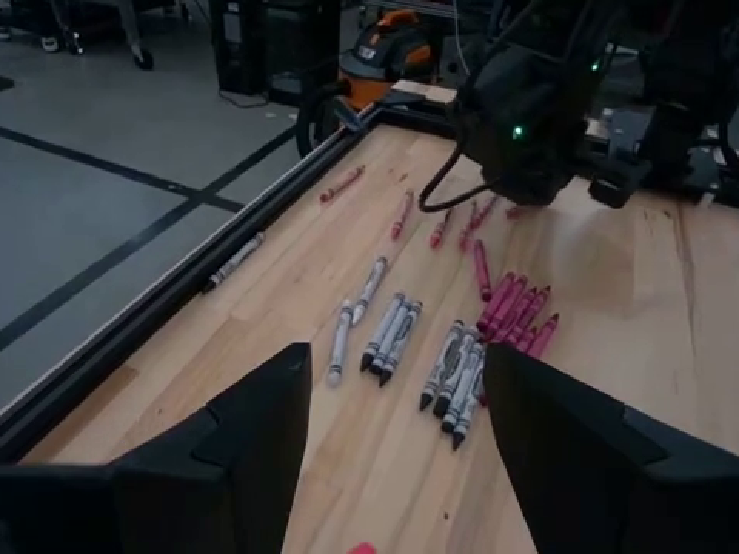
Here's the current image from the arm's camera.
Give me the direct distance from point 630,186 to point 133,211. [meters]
Just about 1.947 meters.

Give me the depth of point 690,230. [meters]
Estimated at 0.541 meters.

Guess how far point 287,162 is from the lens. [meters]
Depth: 2.367 meters.

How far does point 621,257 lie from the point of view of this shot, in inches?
Looks like 19.4 inches.

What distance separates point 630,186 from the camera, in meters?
Roughly 0.433 meters.

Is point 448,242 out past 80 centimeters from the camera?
no

